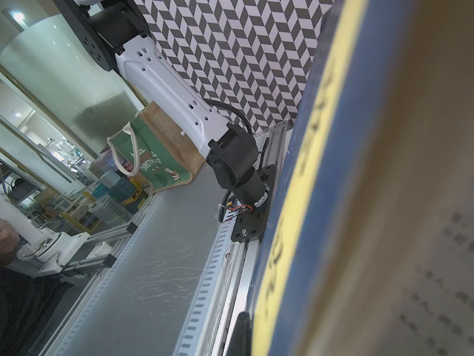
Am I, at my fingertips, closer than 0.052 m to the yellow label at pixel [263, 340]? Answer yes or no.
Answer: yes
